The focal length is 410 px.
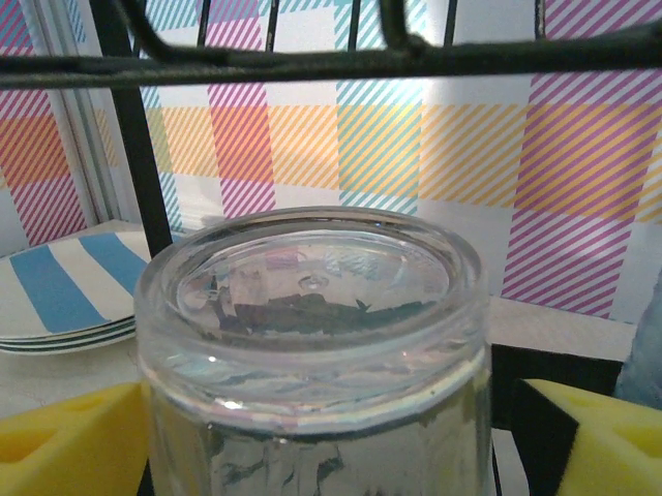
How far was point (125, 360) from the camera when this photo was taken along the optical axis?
0.310 meters

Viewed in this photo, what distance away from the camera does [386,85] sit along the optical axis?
37.4 centimetres

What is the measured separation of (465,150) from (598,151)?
0.100 m

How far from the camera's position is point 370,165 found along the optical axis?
16.21 inches

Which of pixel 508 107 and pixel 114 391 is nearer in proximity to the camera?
pixel 114 391

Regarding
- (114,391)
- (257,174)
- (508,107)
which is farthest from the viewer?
(257,174)

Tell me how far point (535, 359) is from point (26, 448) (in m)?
0.191

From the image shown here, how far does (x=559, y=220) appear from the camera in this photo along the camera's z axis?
0.343 m

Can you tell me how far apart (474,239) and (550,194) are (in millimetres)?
76

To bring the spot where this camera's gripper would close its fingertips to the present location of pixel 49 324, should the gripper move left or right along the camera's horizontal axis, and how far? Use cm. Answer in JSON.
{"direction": "left", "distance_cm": 20.7}

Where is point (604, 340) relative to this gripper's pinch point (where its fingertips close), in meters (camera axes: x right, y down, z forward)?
(0.210, 0.034, 0.213)

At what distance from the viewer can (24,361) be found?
1.033 ft

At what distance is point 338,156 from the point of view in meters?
0.426

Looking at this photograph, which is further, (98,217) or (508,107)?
(98,217)

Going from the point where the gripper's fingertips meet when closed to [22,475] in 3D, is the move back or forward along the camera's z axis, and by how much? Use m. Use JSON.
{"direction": "back", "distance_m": 0.036}

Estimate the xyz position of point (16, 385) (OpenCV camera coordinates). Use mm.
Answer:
(-223, 98, 289)

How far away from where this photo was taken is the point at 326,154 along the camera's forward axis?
432mm

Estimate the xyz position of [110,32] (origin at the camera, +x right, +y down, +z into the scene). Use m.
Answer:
(-0.070, -0.070, 0.130)

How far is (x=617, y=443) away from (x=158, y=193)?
153mm

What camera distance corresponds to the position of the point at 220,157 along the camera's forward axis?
1.671ft

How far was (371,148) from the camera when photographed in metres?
0.405

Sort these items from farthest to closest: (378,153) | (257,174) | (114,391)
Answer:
(257,174) → (378,153) → (114,391)

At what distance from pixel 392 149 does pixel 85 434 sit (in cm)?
36.6

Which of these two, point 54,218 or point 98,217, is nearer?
point 54,218

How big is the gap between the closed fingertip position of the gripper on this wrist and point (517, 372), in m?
0.133

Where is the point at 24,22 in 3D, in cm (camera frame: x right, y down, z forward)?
(-40.2, -30.3, 53.8)

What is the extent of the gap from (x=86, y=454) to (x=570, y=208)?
36.8 cm
